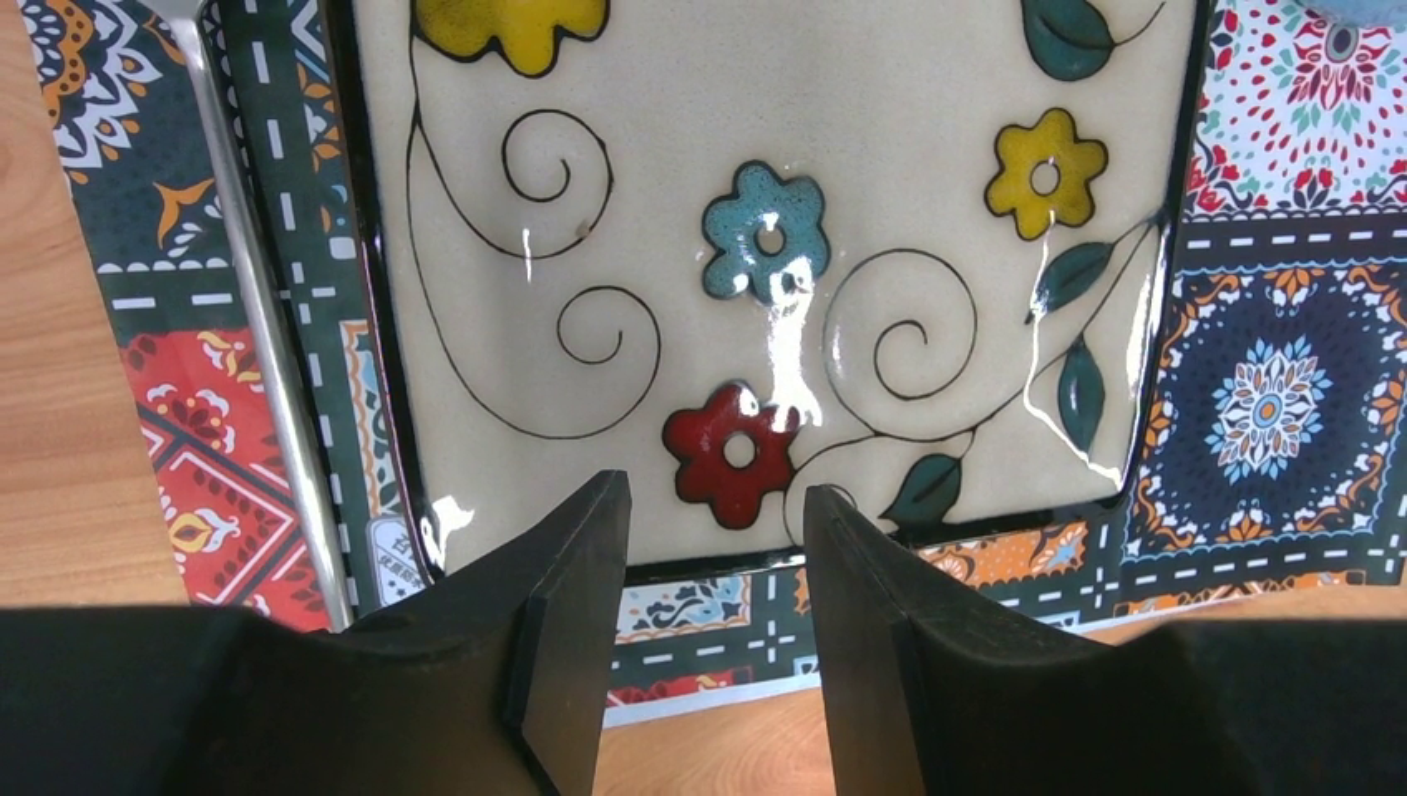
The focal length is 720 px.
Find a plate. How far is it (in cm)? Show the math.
Location: (769, 231)
Edges: (374, 288), (1163, 288)
Span in the image = 1163 - 374 = 789 px
Actual span ~ 21.2 cm
Depth = focal length * actual span / span in the image = 720 * 21.2 / 789 = 19.3 cm
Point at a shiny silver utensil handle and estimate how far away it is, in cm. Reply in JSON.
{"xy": [276, 347], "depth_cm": 17.1}
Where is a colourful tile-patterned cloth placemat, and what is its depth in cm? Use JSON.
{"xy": [1263, 509], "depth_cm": 25.7}
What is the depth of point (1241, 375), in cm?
24.1
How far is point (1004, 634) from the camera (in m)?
0.070
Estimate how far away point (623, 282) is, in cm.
18.0
